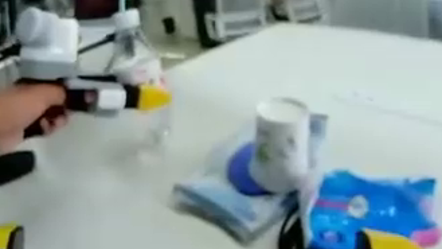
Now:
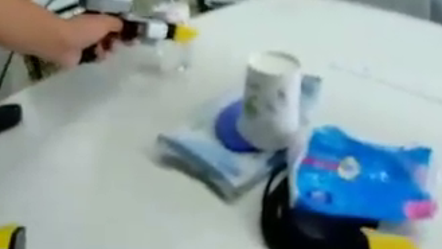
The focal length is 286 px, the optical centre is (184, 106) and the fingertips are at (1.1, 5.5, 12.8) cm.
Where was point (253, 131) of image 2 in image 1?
[265, 176]
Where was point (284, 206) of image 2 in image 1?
[298, 247]
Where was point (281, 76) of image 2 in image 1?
[290, 124]
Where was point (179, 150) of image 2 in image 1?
[195, 198]
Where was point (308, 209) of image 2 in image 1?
out of view
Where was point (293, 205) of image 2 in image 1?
[307, 247]
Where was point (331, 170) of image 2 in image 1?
[341, 210]
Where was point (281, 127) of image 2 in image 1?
[292, 170]
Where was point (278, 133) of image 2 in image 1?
[289, 177]
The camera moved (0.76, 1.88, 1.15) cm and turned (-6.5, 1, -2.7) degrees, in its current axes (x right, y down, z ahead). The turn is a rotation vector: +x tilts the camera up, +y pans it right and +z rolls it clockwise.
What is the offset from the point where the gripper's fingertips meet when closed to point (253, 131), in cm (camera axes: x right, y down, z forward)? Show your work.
Same point in image 1: (265, 176)
Lens distortion: too large to triangulate
Depth by eye ≈ 27.9 cm
Right of the camera = (x - centre x) × depth / focal length = (253 - 184) × 27.9 / 286 = 6.7 cm
Down from the camera = (y - centre y) × depth / focal length = (131 - 106) × 27.9 / 286 = 2.4 cm
Offset = (right, down, depth) - fingertips = (6.7, 2.4, 27.9) - (1.1, 5.5, 12.8) = (5.6, -3.1, 15.1) cm
Is that point where the fingertips would close? no
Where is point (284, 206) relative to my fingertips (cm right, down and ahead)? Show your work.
Same point in image 1: (298, 247)
Lens distortion: too large to triangulate
Depth by eye ≈ 21.8 cm
Right of the camera ≈ 8.3 cm
Down from the camera ≈ 8.3 cm
Offset = (right, down, depth) - fingertips = (8.3, 8.3, 21.8) - (1.1, 5.5, 12.8) = (7.2, 2.8, 9.0) cm
Is that point where the fingertips would close? no
